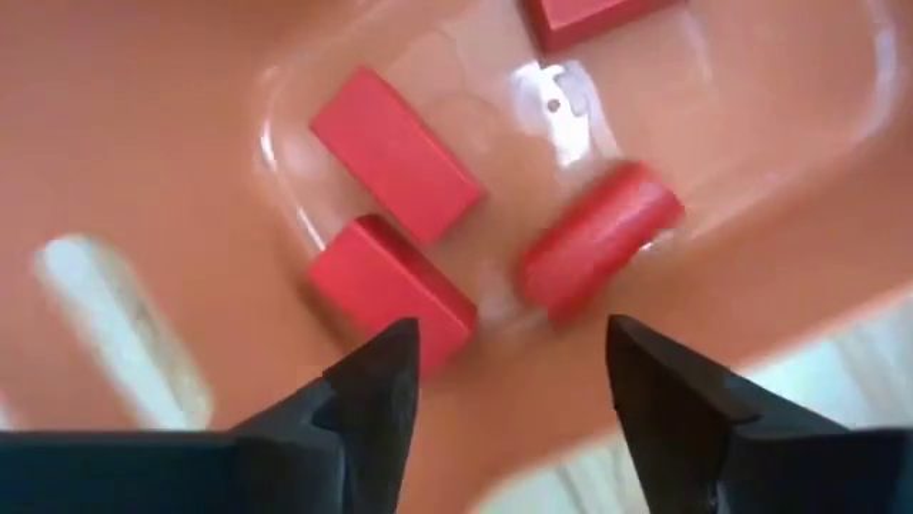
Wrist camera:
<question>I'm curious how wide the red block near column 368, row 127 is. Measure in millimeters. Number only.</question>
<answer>28</answer>
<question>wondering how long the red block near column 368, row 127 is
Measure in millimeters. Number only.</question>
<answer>58</answer>
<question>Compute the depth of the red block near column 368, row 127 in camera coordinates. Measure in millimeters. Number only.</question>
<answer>154</answer>
